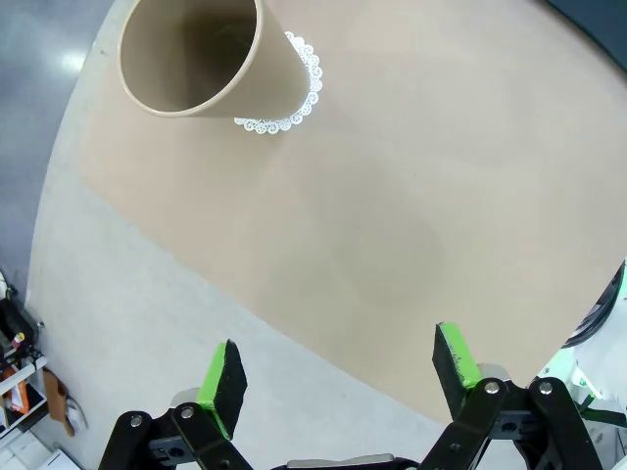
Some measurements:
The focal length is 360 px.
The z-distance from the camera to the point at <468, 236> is 297 millimetres.
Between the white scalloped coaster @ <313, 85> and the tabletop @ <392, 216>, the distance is 136 millimetres.
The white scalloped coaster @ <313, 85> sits 294 millimetres from the camera.
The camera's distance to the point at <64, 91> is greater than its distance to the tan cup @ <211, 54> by 1098 millimetres.
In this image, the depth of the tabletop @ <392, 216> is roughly 307 millimetres.
